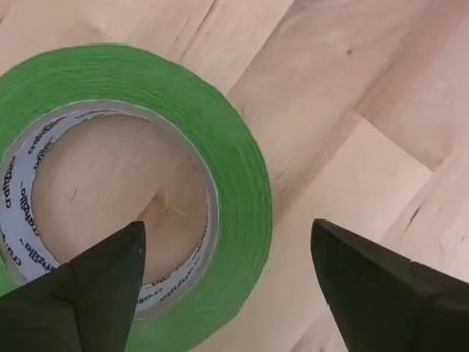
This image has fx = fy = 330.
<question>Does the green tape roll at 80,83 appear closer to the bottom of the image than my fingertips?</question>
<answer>No.</answer>
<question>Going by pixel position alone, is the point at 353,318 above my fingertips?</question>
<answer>No.</answer>
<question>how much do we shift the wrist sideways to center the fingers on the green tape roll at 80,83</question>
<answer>Just about 5.1 centimetres left.</answer>
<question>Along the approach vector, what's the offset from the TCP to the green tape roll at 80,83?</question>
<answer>Approximately 1.8 centimetres.</answer>
